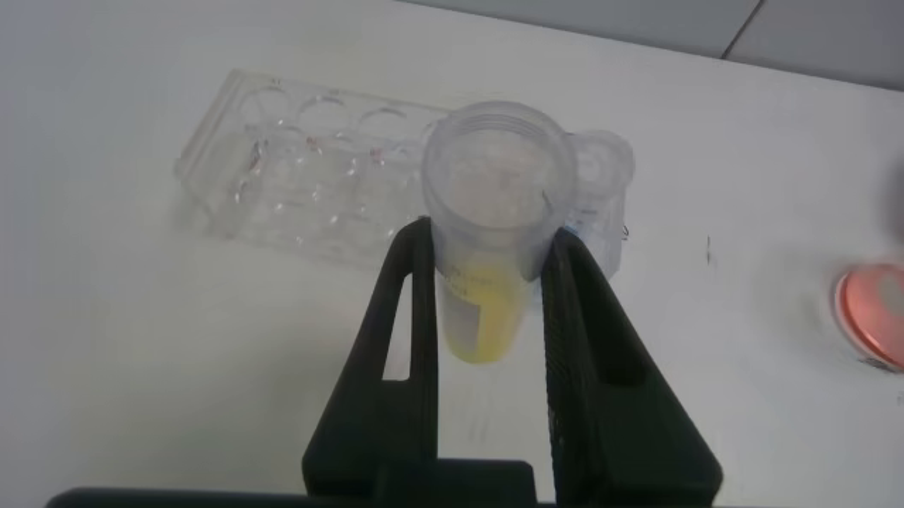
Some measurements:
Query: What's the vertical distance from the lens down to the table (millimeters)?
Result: 276 mm.
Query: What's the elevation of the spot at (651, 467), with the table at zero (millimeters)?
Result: 203 mm.
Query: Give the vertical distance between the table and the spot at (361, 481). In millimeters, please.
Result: 200 mm.
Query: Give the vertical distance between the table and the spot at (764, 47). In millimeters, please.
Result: 17 mm.
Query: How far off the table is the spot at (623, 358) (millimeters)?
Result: 191 mm.
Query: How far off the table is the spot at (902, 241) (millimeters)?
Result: 0 mm.
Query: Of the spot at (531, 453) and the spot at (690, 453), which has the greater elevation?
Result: The spot at (690, 453).
